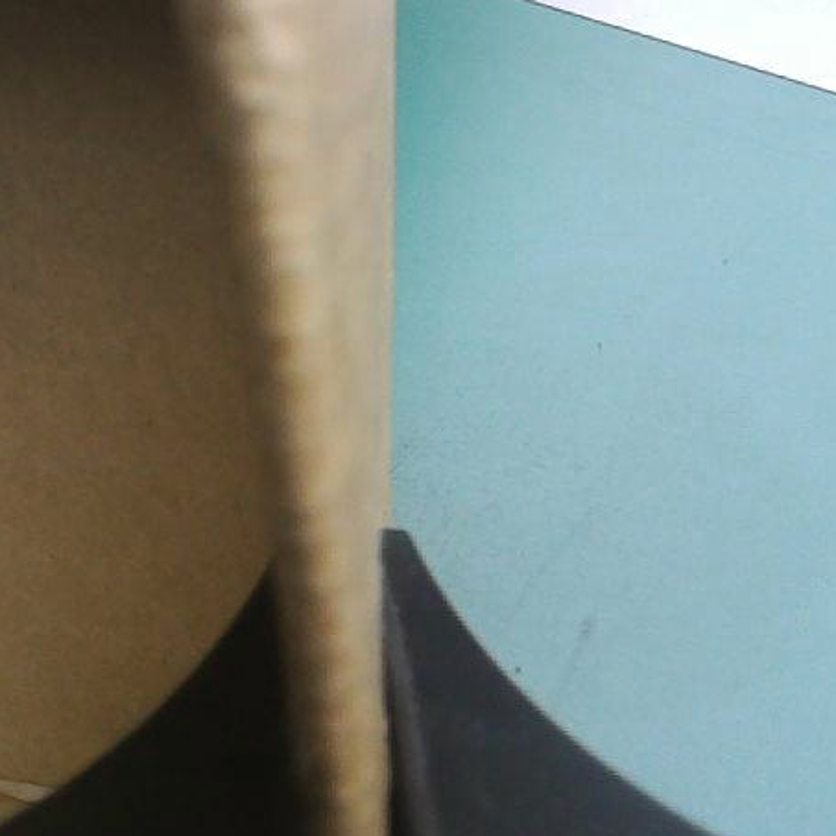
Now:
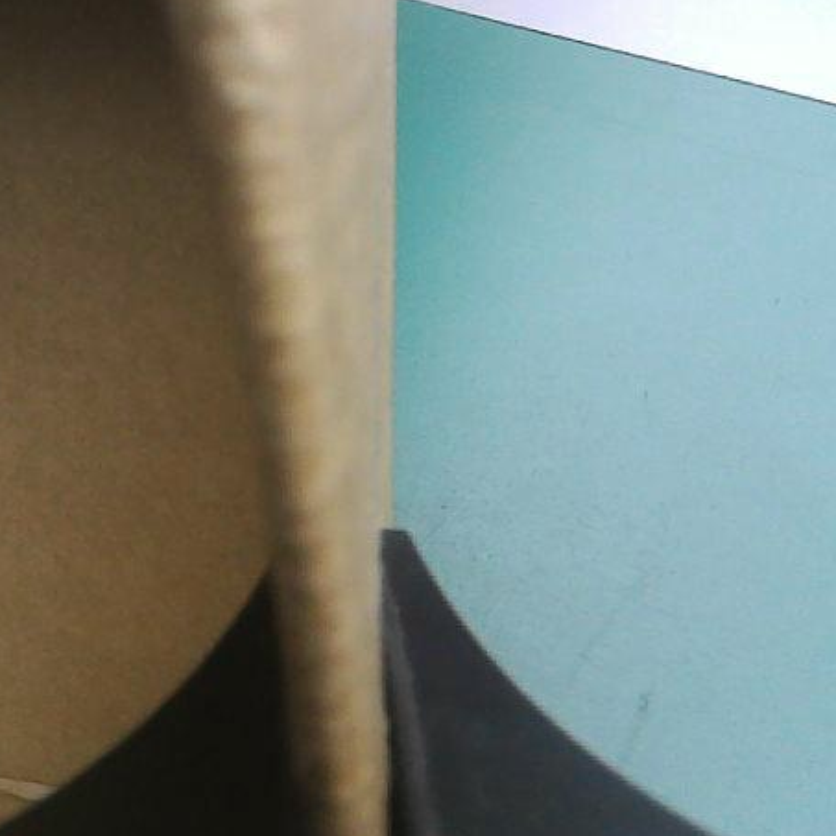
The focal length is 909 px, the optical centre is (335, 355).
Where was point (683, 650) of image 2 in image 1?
[624, 580]
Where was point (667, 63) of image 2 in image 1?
[633, 36]
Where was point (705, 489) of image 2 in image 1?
[651, 435]
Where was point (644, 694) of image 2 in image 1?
[587, 619]
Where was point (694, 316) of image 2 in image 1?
[648, 275]
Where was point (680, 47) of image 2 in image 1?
[646, 21]
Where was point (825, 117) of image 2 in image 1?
[778, 93]
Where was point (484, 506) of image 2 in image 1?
[445, 445]
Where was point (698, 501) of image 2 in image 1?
[644, 445]
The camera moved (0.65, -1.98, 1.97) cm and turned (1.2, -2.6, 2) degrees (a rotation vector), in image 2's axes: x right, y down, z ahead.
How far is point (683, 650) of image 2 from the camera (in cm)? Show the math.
Same point in image 1: (624, 580)
Lens distortion: small
With the camera's turn undone = (624, 580) rotated by (-1.2, 2.6, -2) degrees = (680, 593)
Disparity in y = 593 - 650 = -57 px
Pixels from centre = 593 - 355 = 238 px
Depth = (focal length * move down - pixels from centre * move ahead) / disparity = (909 * (-1.98) - 238 * 1.97) / (-57) = (-1799.82 - 468.86) / (-57) = -2268.68 / (-57) = 39.8 cm
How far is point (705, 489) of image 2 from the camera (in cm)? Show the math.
Same point in image 1: (651, 435)
Lens distortion: small
With the camera's turn undone = (651, 435) rotated by (-1.2, 2.6, -2) degrees = (702, 444)
Disparity in y = 444 - 489 = -45 px
Pixels from centre = 444 - 355 = 89 px
Depth = (focal length * move down - pixels from centre * move ahead) / disparity = (909 * (-1.98) - 89 * 1.97) / (-45) = (-1799.82 - 175.33) / (-45) = -1975.15 / (-45) = 43.9 cm
